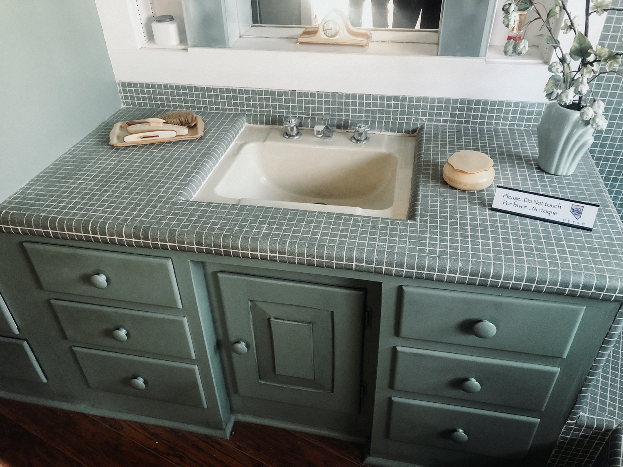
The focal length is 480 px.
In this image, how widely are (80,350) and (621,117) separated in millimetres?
1693

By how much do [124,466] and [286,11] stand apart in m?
1.51

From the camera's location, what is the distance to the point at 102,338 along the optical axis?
4.44ft

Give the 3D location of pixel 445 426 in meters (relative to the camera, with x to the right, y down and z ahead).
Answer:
(0.35, 0.50, 1.26)

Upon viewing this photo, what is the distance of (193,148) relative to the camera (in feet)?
4.65

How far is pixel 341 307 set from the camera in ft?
3.85

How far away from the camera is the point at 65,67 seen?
1.38m

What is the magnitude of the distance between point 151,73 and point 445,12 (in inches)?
36.7

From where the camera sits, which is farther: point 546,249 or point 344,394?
point 344,394

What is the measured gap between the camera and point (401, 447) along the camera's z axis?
137 centimetres

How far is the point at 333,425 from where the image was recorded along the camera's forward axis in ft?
4.83

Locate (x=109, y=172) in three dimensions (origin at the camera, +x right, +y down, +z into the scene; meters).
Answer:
(-0.55, -0.17, 1.30)

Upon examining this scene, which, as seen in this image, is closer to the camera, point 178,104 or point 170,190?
point 170,190

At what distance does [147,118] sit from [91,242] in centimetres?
53

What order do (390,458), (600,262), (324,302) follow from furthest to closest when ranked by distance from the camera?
1. (390,458)
2. (324,302)
3. (600,262)

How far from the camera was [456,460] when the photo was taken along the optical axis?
1.36 metres

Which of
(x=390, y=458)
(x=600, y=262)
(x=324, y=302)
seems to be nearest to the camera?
(x=600, y=262)

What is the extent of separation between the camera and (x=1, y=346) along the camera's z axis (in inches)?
57.0

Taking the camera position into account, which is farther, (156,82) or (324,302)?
(156,82)

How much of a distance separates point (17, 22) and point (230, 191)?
67 cm

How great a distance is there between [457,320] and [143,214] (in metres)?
0.76

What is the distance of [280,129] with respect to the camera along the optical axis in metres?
1.58

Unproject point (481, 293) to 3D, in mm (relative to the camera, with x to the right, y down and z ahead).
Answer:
(360, 128, 1020)
